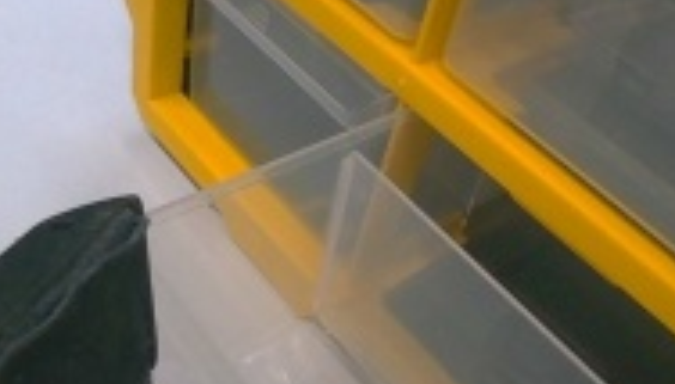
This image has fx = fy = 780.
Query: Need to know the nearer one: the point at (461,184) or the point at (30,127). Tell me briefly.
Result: It looks like the point at (461,184) is nearer.
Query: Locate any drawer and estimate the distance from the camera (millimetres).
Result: (421,382), 238 millimeters
